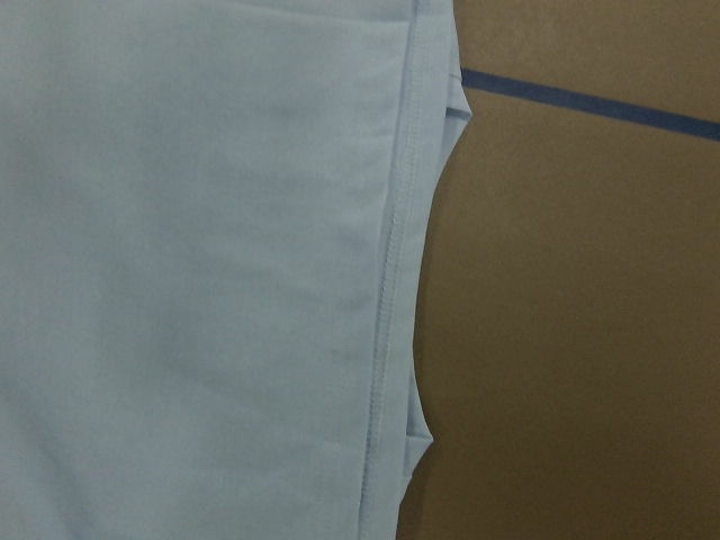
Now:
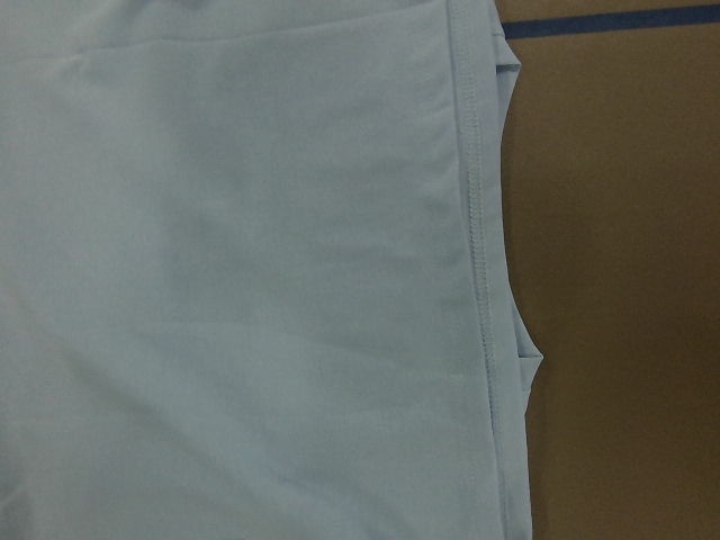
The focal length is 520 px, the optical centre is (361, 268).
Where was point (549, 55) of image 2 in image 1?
[502, 114]
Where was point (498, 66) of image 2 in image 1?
[449, 109]
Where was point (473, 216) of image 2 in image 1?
[389, 261]
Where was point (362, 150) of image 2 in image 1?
[282, 156]
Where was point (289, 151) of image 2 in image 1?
[194, 134]
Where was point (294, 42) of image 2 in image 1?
[232, 16]
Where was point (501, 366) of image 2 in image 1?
[384, 441]
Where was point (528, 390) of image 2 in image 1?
[408, 476]
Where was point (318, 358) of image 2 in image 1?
[165, 391]
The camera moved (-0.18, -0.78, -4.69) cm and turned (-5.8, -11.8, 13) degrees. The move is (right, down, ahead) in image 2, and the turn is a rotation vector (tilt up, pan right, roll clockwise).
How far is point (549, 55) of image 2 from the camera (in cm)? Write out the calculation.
In image 1: (502, 114)
Lens distortion: small
Without the rotation = (502, 114) rotated by (5.8, 11.8, -13) degrees = (582, -4)
Shift in y = -4 - 55 = -59 px
Pixels from centre = -4 - 268 = -272 px
Depth = (focal length * move down - pixels from centre * move ahead) / shift = (520 * (-0.78) - (-272) * (-4.69)) / (-59) = (-405.6 - 1275.68) / (-59) = -1681.28 / (-59) = 28.5 cm
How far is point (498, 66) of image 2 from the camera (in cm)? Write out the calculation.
In image 1: (449, 109)
Lens distortion: small
Without the rotation = (449, 109) rotated by (5.8, 11.8, -13) degrees = (521, 9)
Shift in y = 9 - 66 = -57 px
Pixels from centre = 9 - 268 = -259 px
Depth = (focal length * move down - pixels from centre * move ahead) / shift = (520 * (-0.78) - (-259) * (-4.69)) / (-57) = (-405.6 - 1214.71) / (-57) = -1620.31 / (-57) = 28.4 cm
